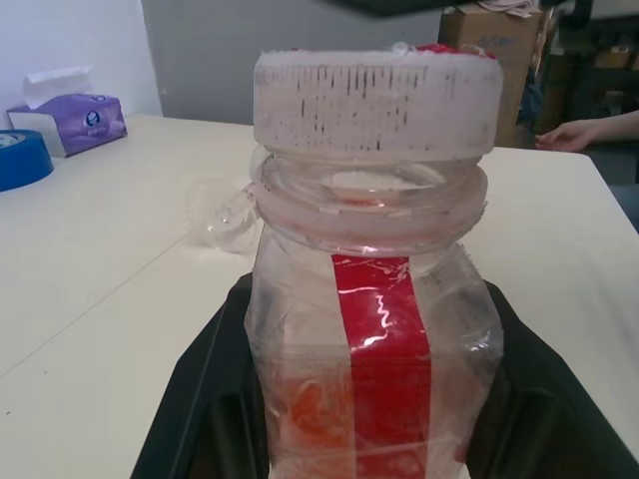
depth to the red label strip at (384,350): 6 centimetres
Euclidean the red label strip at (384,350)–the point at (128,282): 29 centimetres
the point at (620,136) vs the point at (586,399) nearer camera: the point at (586,399)
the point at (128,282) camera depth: 30 centimetres
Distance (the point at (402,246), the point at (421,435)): 3 centimetres
